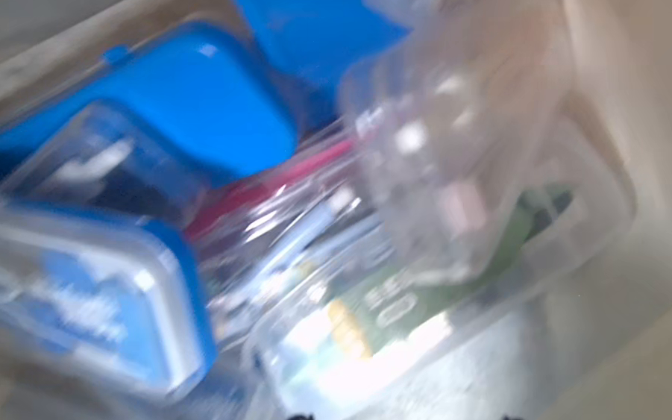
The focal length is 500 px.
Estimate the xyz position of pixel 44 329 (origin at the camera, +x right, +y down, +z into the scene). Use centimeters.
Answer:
(-8.7, 3.3, 17.5)

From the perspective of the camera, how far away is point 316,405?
0.180m

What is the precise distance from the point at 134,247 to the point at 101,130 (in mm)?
42

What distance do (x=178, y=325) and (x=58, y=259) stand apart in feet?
0.127

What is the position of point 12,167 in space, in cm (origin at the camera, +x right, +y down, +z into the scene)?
(-10.3, -1.4, 18.2)

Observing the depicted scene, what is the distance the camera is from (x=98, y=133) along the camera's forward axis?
16.7cm

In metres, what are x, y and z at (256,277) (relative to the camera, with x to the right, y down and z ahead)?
(-0.025, 0.020, 0.178)

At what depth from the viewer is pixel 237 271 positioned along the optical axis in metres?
0.177

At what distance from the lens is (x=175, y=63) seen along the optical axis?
15.3 cm

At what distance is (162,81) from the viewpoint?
157mm

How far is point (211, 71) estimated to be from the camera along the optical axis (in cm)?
15.3

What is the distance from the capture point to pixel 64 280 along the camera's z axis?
6.37 inches

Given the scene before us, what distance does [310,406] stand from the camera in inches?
7.09

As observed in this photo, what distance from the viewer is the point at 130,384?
0.552 ft
